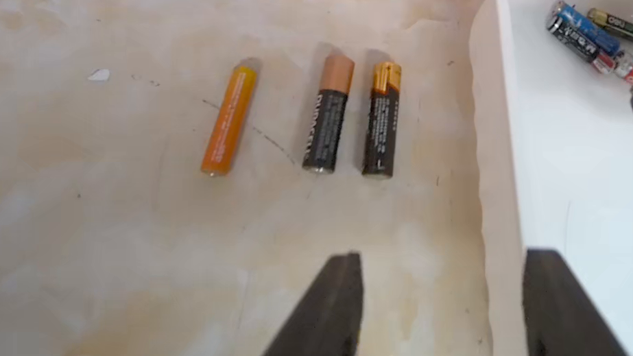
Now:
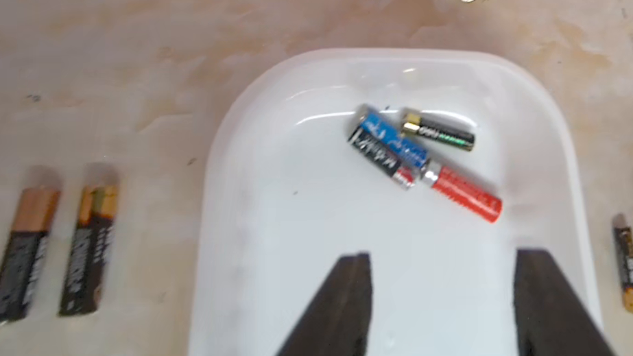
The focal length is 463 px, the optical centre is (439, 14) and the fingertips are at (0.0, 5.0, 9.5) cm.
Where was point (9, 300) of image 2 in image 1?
[328, 149]
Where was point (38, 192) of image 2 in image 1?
[340, 59]
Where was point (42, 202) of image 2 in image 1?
[344, 68]
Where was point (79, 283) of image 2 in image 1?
[383, 145]
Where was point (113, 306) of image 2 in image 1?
[398, 180]
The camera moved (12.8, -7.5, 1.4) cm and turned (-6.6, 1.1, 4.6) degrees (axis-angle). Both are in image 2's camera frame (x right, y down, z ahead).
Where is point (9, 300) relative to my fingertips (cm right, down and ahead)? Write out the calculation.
Same point in image 1: (328, 149)
Lens distortion: small
Without the rotation = (328, 149) rotated by (6.6, -1.1, -4.6) degrees = (331, 102)
Parallax in x = 331 - 9 = 322 px
Pixels from centre = 331 - 439 = -108 px
Depth = (focal length × move right - pixels from centre × move ahead) / parallax = (463 × 12.8 - (-108) × 1.4) / 322 = (5926.4 - (-151.2)) / 322 = 6077.6 / 322 = 18.9 cm
Right of the camera ≈ -17.6 cm
Down from the camera ≈ 11.0 cm
From the fingertips = (right, down, depth) - fingertips = (-17.6, 11.0, 18.9) - (0.0, 5.0, 9.5) = (-17.6, 6.0, 9.4) cm
Would closing now pinch that exact spot? no
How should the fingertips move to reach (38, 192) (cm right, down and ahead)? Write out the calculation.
Same point in image 1: (340, 59)
Lens distortion: small
Without the rotation = (340, 59) rotated by (6.6, -1.1, -4.6) degrees = (333, 14)
Parallax in x = 333 - 38 = 295 px
Pixels from centre = 333 - 439 = -106 px
Depth = (focal length × move right - pixels from centre × move ahead) / parallax = (463 × 12.8 - (-106) × 1.4) / 295 = (5926.4 - (-148.4)) / 295 = 6074.8 / 295 = 20.6 cm
Right of the camera ≈ -17.9 cm
Down from the camera ≈ 7.4 cm
From the fingertips = (right, down, depth) - fingertips = (-17.9, 7.4, 20.6) - (0.0, 5.0, 9.5) = (-17.9, 2.4, 11.1) cm
Would closing now pinch that exact spot? no
